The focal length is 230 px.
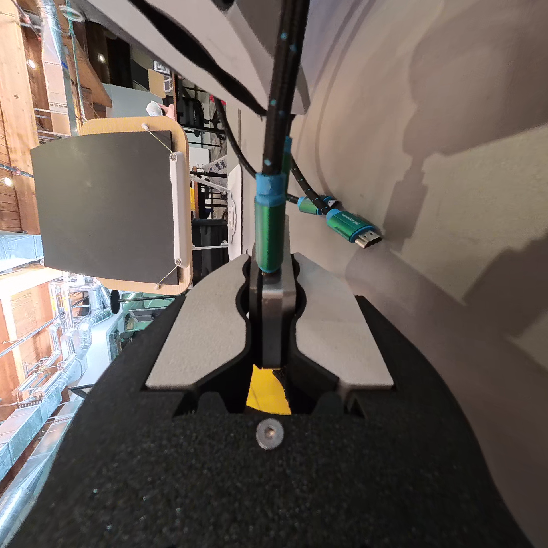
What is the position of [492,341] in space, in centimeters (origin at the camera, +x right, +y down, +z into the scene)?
(9.0, 2.8, 9.5)

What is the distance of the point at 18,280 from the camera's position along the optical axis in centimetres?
303.2

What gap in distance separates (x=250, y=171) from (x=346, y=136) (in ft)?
0.327

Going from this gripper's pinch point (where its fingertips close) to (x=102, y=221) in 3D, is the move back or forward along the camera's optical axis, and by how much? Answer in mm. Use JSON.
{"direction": "forward", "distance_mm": 343}

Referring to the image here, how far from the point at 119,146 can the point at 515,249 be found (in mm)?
569

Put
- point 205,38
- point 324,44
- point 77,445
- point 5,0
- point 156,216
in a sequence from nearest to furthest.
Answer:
point 77,445 < point 205,38 < point 324,44 < point 156,216 < point 5,0

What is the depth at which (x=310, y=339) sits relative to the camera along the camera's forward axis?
7.5 cm

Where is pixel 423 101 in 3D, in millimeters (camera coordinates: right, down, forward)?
(76, -88, 117)

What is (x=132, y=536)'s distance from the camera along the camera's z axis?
37 millimetres

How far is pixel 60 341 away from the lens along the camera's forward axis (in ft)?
14.001

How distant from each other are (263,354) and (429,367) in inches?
2.20

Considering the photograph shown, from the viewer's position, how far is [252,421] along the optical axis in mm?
51

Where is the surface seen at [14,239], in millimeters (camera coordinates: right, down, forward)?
(-2914, -387, 2586)

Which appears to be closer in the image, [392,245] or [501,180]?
[501,180]

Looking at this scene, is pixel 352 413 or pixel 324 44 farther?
pixel 324 44

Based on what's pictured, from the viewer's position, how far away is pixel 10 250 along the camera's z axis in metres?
2.511

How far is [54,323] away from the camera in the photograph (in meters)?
4.148

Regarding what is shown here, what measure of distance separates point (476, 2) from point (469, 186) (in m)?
0.074

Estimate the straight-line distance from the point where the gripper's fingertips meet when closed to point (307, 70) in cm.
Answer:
20.2

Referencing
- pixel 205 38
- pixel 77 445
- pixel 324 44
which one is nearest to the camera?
pixel 77 445

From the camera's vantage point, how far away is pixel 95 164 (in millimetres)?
463

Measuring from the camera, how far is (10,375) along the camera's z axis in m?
3.299

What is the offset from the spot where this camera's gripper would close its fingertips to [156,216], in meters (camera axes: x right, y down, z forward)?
(-0.228, -0.102, 0.305)

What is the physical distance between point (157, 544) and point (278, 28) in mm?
111

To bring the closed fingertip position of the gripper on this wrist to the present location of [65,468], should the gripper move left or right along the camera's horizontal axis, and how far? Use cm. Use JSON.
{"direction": "left", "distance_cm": 4.2}

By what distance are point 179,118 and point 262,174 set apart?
15.750 ft

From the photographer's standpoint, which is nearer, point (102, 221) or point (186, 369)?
point (186, 369)
